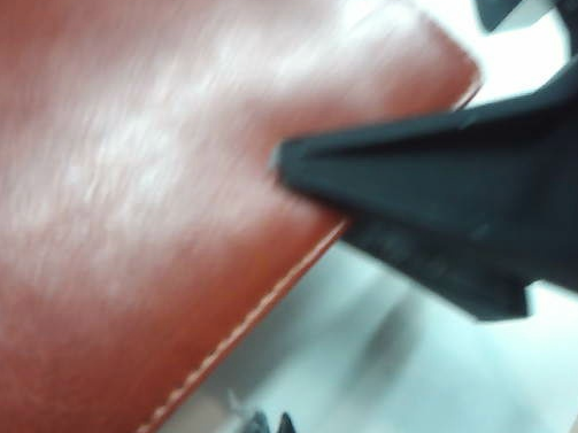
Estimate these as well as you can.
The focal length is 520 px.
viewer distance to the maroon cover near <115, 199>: 11.2 centimetres
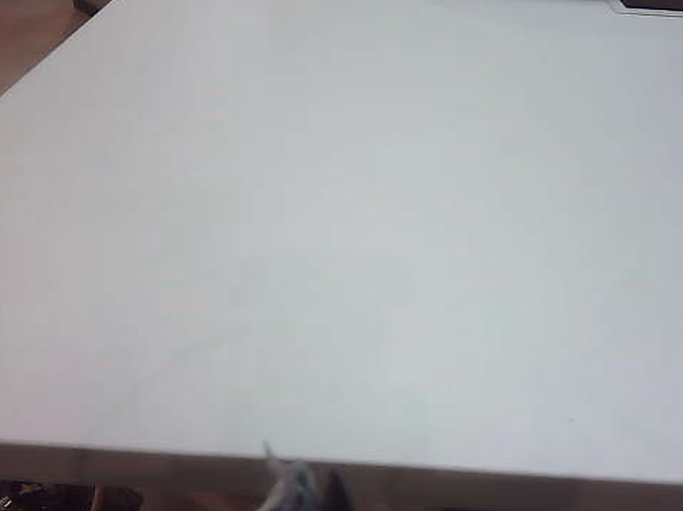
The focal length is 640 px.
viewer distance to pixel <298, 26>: 59.1 centimetres
